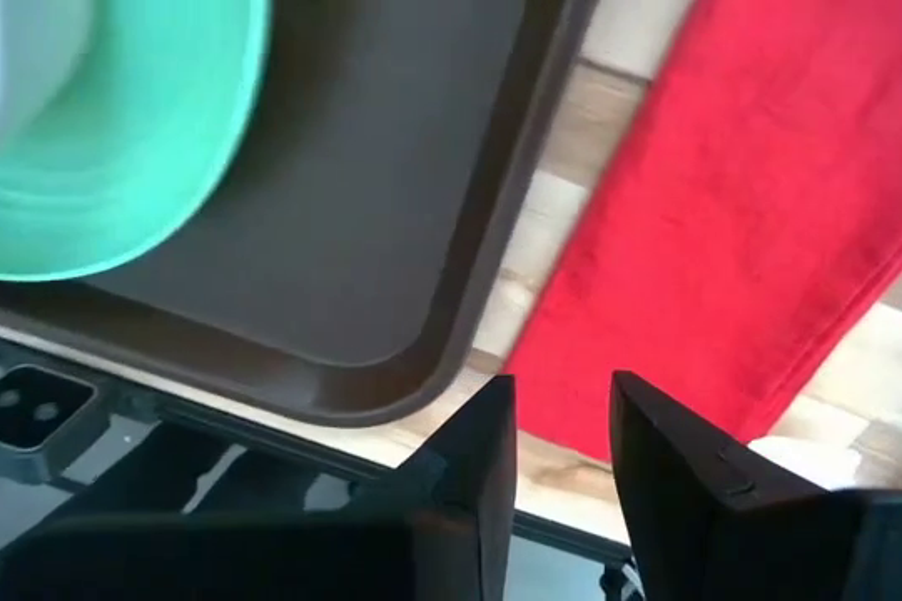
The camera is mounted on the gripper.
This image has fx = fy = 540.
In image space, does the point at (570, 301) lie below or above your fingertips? The point at (570, 301) appears above the fingertips in the image.
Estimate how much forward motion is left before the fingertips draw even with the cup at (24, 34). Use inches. About 2.6 inches.
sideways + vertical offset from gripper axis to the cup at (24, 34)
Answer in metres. Go 0.143 metres left and 0.072 metres up.
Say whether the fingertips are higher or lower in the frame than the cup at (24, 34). The fingertips are lower in the frame.
